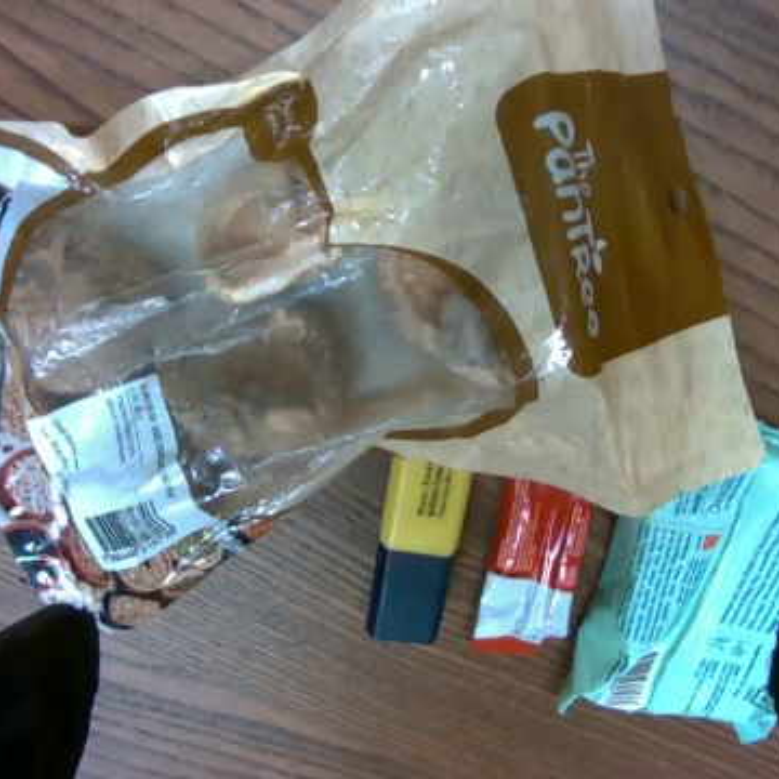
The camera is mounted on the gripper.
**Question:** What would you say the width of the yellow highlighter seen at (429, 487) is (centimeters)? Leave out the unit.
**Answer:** 2.3

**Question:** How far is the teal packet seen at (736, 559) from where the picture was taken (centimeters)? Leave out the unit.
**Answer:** 21.3

